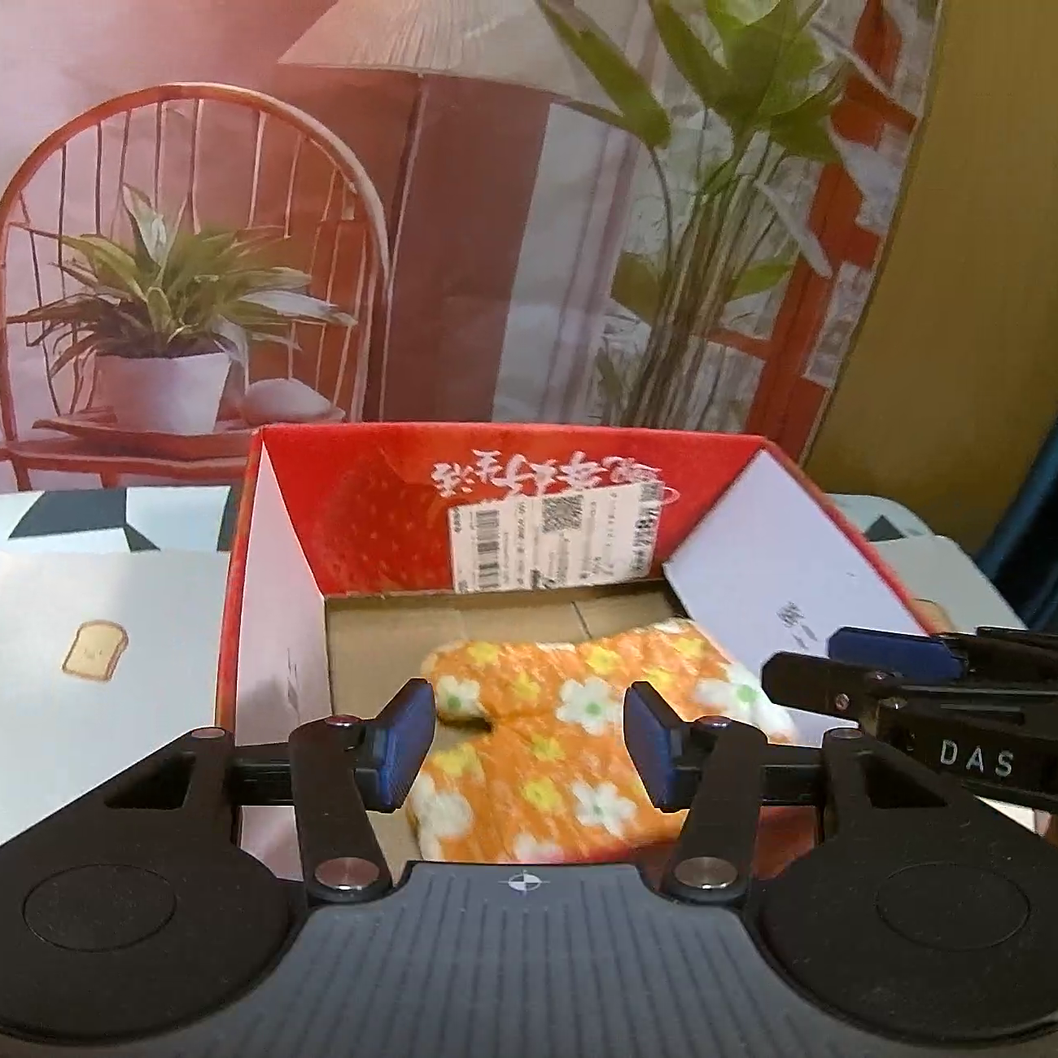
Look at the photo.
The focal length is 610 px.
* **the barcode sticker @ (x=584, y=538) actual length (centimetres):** 13.1
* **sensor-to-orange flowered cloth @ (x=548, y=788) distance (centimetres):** 26.9
